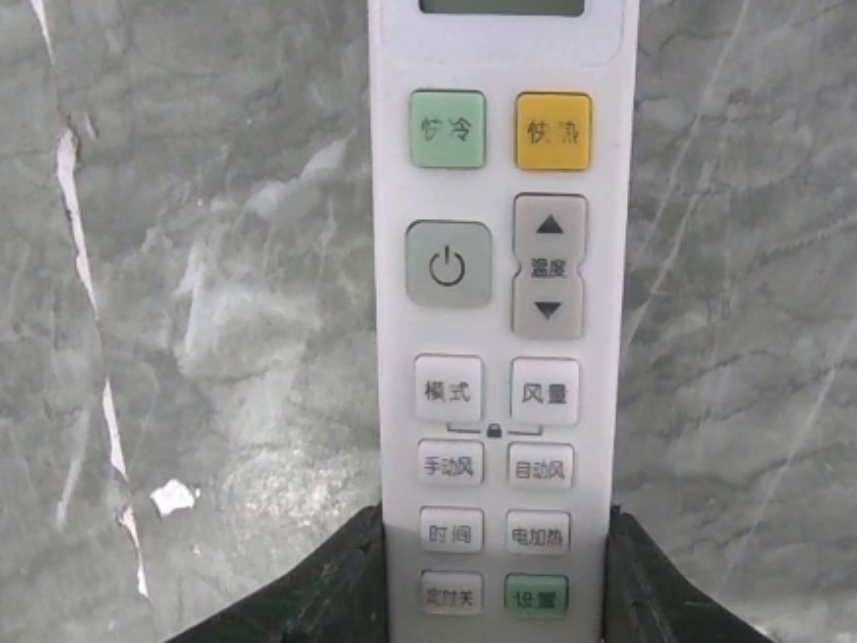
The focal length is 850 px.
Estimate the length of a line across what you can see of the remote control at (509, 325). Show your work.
True span ≈ 3.4 cm
Opposite edges: (377, 325), (618, 325)
Span in pixels = 618 − 377 = 241 px
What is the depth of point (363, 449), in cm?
14.9
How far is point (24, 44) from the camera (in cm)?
12.8
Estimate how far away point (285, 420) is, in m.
0.15
